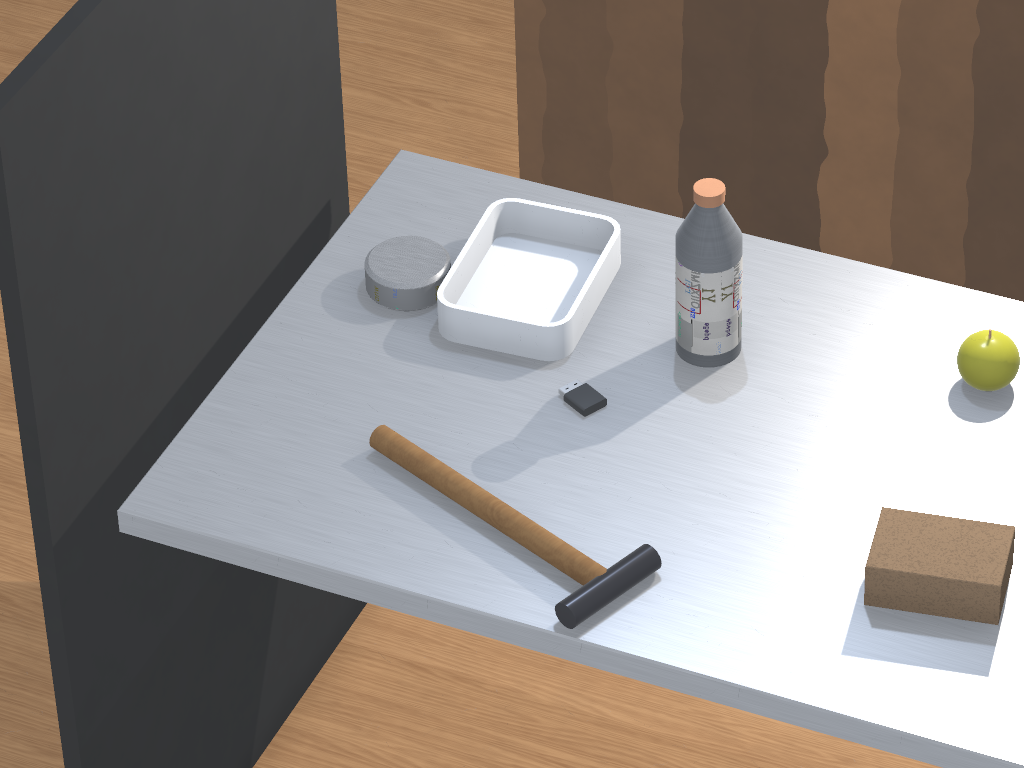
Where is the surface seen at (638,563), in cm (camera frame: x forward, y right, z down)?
(365.5, 11.4, 16.2)

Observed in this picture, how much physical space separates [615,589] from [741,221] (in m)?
0.932

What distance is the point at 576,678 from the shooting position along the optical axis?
452.5 cm

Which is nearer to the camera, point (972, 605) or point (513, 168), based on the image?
point (972, 605)

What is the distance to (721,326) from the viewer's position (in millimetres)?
3878

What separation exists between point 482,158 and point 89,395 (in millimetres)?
1545

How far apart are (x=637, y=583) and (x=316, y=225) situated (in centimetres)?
73.5

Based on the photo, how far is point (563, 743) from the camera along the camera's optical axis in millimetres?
4445

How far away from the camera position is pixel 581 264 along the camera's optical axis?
4.034 m

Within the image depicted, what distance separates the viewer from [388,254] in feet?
13.131

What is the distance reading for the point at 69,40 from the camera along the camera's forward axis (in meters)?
3.604

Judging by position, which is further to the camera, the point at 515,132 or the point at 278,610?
the point at 515,132

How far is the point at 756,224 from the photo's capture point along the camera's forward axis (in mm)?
4473

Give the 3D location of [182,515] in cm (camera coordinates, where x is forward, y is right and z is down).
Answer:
(376.0, -30.5, 12.2)

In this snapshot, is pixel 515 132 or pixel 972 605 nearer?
pixel 972 605

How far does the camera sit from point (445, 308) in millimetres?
3928

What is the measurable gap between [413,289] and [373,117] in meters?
1.429
